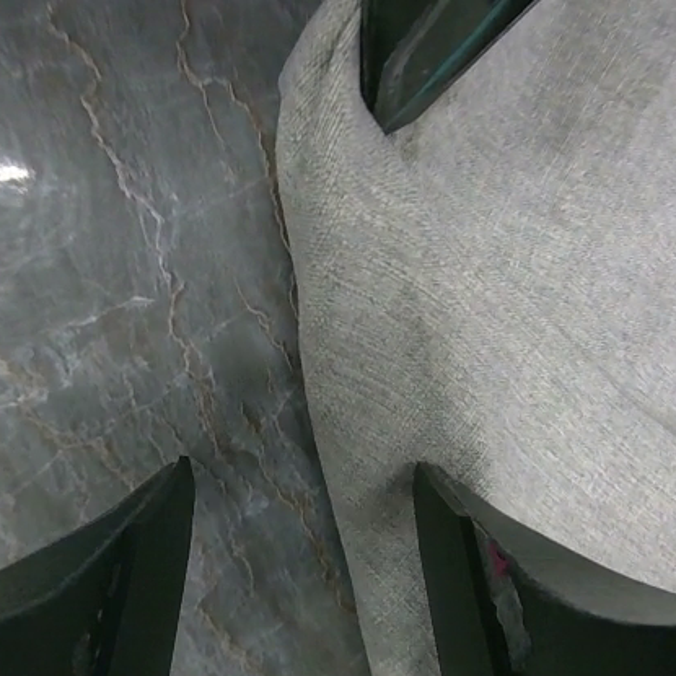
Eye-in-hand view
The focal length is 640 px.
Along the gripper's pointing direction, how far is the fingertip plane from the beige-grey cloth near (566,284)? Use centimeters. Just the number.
7.5
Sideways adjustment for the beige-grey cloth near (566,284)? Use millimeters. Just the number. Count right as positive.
83
